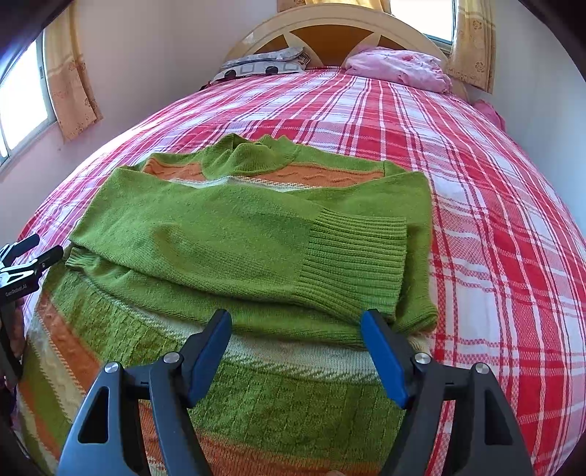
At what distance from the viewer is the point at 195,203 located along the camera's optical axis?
0.189 m

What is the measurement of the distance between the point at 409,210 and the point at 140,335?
0.692ft

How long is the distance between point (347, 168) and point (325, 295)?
16.2 cm

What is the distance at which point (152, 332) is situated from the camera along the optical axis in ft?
0.376

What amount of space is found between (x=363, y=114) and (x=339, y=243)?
379 millimetres

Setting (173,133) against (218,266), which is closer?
(218,266)

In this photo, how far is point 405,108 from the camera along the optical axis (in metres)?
0.418

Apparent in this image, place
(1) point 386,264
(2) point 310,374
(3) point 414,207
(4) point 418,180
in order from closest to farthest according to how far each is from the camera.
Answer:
(2) point 310,374 → (1) point 386,264 → (3) point 414,207 → (4) point 418,180

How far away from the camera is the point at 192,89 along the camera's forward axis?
1.465 metres

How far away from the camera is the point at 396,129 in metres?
0.314

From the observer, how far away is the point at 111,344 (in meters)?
0.108

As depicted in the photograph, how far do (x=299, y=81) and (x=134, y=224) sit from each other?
0.857m

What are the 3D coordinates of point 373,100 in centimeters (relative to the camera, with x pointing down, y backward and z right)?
(-38.2, -44.9, 19.9)

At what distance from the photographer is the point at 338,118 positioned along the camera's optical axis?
0.355m

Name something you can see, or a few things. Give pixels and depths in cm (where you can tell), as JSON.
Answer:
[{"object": "bundled pink blanket", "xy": [398, 67]}, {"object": "red plaid bed sheet", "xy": [494, 226]}, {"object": "ribbed cuff", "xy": [356, 264], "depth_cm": 12.7}, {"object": "grey patterned pillow", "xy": [264, 64], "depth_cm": 99.5}, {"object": "small green knitted sweater", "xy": [234, 234], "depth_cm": 15.9}, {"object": "cream headboard", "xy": [329, 33]}]

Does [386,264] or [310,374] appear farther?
[386,264]

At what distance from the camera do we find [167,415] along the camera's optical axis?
0.140 ft

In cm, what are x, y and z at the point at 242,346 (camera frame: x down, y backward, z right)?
(5.1, -11.2, -2.8)
